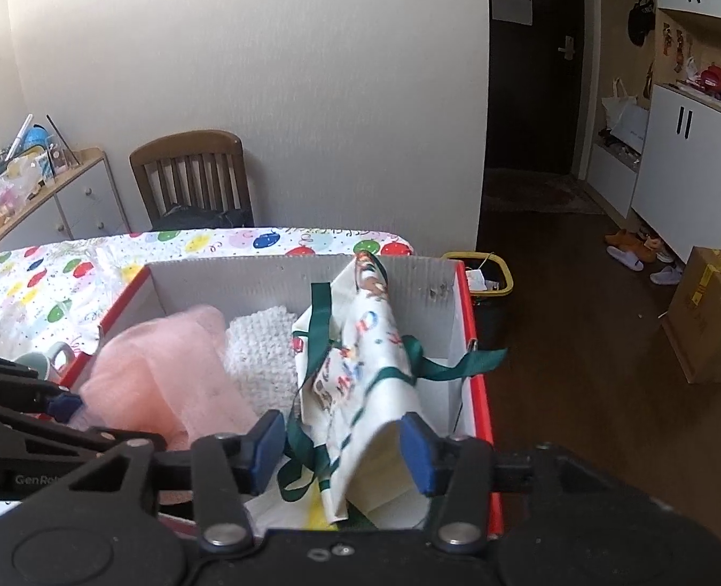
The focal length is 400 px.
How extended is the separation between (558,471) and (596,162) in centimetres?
292.3

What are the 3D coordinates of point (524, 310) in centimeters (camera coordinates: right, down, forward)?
(66.5, 6.0, 152.3)

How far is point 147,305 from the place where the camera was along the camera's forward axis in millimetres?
322

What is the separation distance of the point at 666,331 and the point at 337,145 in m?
1.515

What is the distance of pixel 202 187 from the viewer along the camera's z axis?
4.003ft

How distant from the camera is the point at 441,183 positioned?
1.222 meters

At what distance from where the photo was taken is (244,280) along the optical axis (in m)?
0.329

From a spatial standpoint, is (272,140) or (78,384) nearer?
(78,384)

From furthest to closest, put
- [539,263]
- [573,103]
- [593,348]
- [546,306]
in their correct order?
[573,103] → [539,263] → [546,306] → [593,348]

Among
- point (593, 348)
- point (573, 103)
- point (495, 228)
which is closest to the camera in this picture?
point (593, 348)

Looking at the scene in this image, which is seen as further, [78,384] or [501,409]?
[501,409]

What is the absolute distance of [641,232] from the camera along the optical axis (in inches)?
75.43

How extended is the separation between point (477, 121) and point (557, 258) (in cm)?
101.5

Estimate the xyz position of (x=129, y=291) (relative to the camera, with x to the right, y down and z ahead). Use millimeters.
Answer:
(-196, -4, 299)

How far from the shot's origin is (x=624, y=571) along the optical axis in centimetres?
3.8

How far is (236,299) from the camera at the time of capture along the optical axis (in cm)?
34.0

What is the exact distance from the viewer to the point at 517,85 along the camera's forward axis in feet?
7.526

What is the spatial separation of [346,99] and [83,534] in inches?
47.13

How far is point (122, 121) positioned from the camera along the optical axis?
108.6 centimetres

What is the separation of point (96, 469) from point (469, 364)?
0.187 m

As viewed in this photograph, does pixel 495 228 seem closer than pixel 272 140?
No

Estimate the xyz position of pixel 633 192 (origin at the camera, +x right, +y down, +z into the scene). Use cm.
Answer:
(162.6, -63.9, 191.8)

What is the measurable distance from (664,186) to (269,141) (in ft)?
6.300
